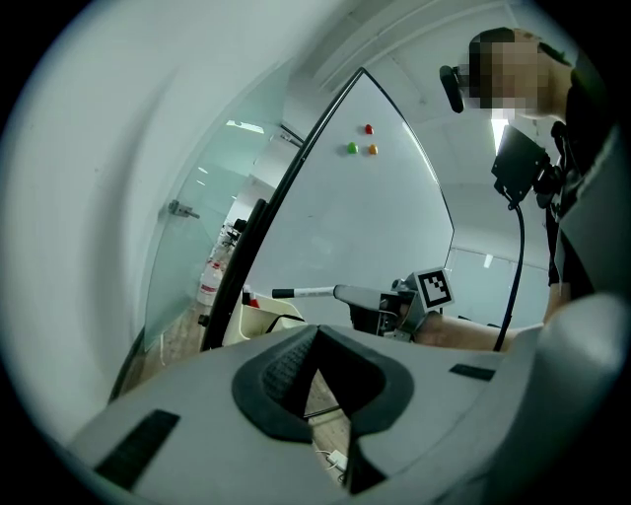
Q1. depth of the box @ 258,321
Report lengths in centimeters. Tell me briefly.
A1. The depth of the box @ 258,321 is 23.0 centimetres.

Q2. What depth would a depth sensor at the camera report for the point at 437,149? Report lengths in centimeters. Tell me briefly.
A2. The camera sees the point at 437,149 at a depth of 194.7 centimetres.

Q3. what depth is the marker @ 306,292 at
Report lengths in centimeters. Tell me briefly.
A3. The distance between the lens and the marker @ 306,292 is 24.4 centimetres.

Q4. From where this photo was taken, how far away is the point at 282,127? Report lengths in centimeters. Tell me briefly.
A4. The distance between the lens and the point at 282,127 is 150.5 centimetres.

